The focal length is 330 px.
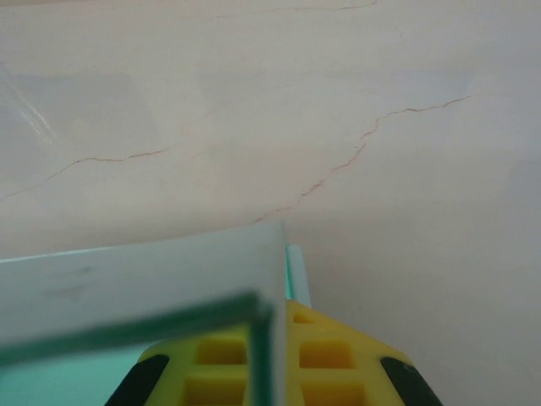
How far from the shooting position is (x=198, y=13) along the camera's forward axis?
383 millimetres

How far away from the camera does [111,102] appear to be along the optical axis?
11.82 inches

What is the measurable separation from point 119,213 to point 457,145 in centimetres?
22.9

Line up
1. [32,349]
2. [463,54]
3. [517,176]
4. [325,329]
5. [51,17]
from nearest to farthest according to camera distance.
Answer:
1. [325,329]
2. [32,349]
3. [517,176]
4. [463,54]
5. [51,17]

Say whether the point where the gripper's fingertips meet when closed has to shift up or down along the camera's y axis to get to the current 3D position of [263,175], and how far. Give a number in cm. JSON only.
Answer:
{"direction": "up", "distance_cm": 5.2}

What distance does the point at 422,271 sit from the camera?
171 mm

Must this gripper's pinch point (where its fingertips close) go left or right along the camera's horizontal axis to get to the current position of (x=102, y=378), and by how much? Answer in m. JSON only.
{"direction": "left", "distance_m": 0.084}

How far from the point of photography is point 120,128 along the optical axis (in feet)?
0.904

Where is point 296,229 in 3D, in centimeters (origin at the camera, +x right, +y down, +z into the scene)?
(1.6, 1.6, 19.6)

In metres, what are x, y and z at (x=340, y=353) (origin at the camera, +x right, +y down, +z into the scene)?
(0.015, 0.032, 0.069)

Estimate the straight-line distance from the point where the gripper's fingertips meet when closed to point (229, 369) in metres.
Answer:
0.036

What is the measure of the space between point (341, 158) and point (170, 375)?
18.8cm

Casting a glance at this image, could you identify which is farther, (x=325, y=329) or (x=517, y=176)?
(x=517, y=176)

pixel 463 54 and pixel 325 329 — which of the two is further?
pixel 463 54

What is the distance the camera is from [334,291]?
6.73 inches

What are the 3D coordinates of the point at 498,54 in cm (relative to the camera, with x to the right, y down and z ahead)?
(18.5, -12.0, 26.5)

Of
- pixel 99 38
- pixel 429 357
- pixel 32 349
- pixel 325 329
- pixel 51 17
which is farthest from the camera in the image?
pixel 51 17

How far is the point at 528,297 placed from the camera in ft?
0.512

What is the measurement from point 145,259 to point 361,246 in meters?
0.127

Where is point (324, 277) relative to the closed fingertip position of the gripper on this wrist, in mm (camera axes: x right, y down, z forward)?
(28, 6, 82)

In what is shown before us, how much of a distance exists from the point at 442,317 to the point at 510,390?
0.035 m

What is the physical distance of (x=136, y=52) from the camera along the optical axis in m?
0.351

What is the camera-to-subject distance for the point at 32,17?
1.466ft

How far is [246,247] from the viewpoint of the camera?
0.642 feet

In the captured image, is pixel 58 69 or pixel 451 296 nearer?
pixel 451 296

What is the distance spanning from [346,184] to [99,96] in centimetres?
24.7

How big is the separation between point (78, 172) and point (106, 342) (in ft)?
0.448
